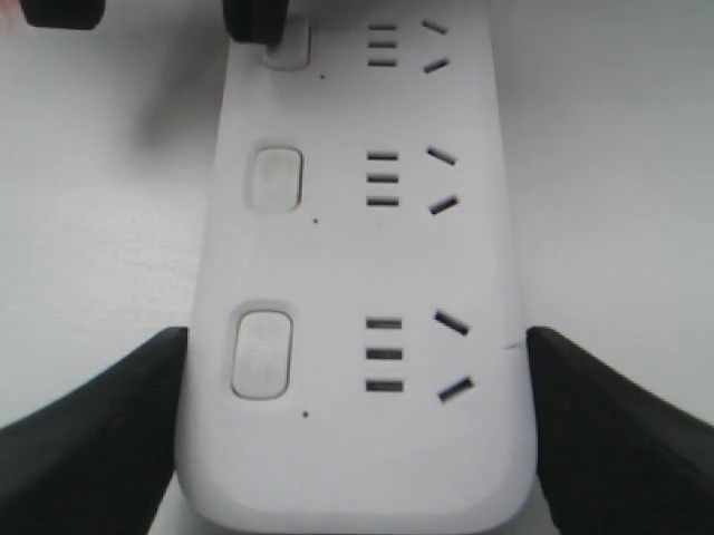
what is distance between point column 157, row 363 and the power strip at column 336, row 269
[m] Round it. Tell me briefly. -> Approximately 0.04 m.
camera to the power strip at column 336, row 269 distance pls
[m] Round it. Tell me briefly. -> Looks like 0.12 m.
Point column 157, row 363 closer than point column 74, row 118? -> Yes.
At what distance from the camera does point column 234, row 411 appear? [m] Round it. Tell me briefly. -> Maybe 0.11 m.
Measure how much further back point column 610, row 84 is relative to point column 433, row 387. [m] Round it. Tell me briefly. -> Close to 0.07 m.
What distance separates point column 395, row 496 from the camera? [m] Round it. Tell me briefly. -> Roughly 0.10 m from the viewpoint.
